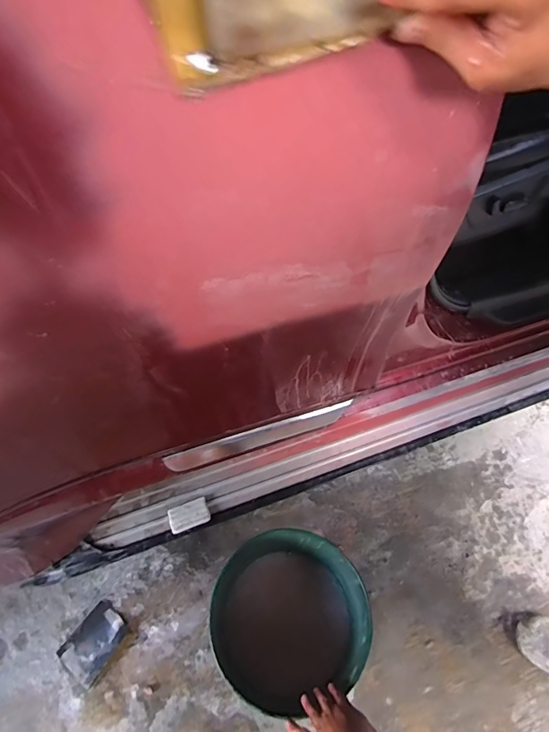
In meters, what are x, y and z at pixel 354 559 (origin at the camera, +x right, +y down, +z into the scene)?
(0.217, 0.525, 1.135)

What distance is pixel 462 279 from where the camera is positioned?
89.4 centimetres

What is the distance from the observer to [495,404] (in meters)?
1.013

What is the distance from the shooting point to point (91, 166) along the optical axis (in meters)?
0.260

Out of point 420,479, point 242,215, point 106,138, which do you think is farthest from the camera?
point 420,479

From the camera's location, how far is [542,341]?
0.956 m

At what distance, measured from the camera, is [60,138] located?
0.800ft

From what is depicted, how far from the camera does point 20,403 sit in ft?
1.262

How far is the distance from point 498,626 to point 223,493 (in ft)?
2.643

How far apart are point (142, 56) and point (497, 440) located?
4.726 feet

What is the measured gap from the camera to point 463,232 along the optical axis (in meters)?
0.831

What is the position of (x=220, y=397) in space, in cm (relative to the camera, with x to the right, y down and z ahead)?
(-6.9, 4.0, 53.4)

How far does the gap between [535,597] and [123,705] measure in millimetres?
1057

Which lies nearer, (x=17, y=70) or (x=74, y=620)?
(x=17, y=70)

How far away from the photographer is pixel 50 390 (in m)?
0.385

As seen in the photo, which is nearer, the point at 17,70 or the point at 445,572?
the point at 17,70

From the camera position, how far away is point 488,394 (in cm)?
103.5

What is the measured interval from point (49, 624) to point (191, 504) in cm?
56.6

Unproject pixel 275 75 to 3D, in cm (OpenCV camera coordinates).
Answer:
(0.1, -17.8, 25.6)

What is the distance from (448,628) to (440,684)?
123 millimetres

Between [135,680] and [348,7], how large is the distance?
4.070 feet

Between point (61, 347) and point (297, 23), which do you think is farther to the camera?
point (61, 347)

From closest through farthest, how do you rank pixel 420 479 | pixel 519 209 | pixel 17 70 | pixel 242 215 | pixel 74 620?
pixel 17 70 < pixel 242 215 < pixel 519 209 < pixel 74 620 < pixel 420 479
